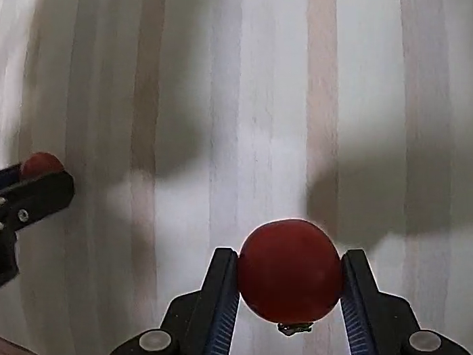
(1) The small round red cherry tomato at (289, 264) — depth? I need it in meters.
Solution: About 0.112 m.
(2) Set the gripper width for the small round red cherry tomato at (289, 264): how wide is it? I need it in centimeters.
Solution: About 3.0 cm.
